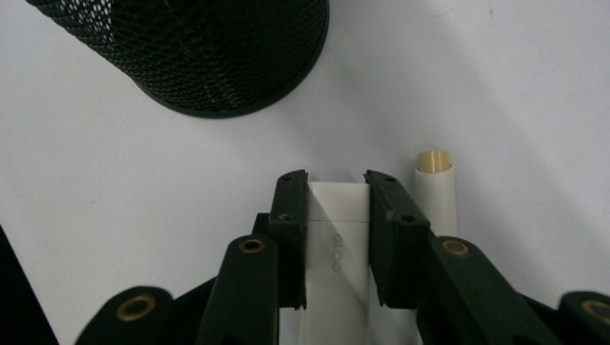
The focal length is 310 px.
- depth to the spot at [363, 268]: 8.1 centimeters
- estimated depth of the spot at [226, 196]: 11.3 centimeters
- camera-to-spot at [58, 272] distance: 11.1 centimeters
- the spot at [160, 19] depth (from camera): 6.4 centimeters
